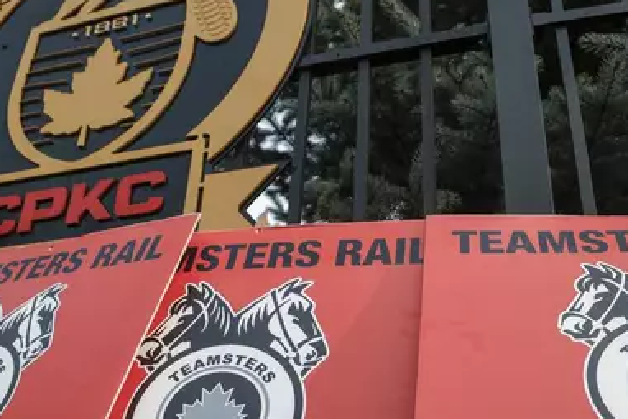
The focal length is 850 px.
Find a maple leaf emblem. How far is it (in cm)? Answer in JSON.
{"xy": [94, 96], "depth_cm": 194.3}
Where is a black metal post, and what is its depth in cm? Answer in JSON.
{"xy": [515, 68], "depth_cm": 154.3}
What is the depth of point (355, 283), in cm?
125.6
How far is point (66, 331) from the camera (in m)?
1.290
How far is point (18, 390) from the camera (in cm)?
122.9
